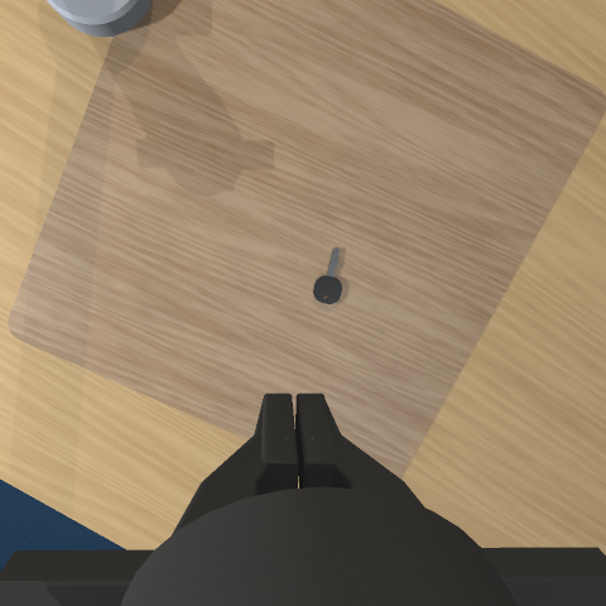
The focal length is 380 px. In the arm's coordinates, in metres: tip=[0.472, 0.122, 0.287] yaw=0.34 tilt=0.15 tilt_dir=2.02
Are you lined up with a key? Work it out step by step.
Key: pixel (328, 283)
Going straight down, the gripper lands at: (283, 305)
Gap right in the picture ~ 0.040 m
Gap up in the picture ~ 0.021 m
Picture right, in the arm's axes = (cos(yaw), sin(yaw)) = (cos(0.34), sin(0.34)) = (0.943, 0.333)
Picture up, in the arm's axes = (-sin(yaw), cos(yaw)) = (-0.333, 0.943)
Move = gap right * picture right + gap up * picture up = 0.040 * (0.943, 0.333) + 0.021 * (-0.333, 0.943) = (0.031, 0.033) m
Goal = tip + move = (0.472, 0.122) + (0.031, 0.033) = (0.503, 0.155) m
Length of the move = sqrt(0.031**2 + 0.033**2) = 0.045 m
Lined up (within 0.02 m)? 0.045 >= 0.02, so no
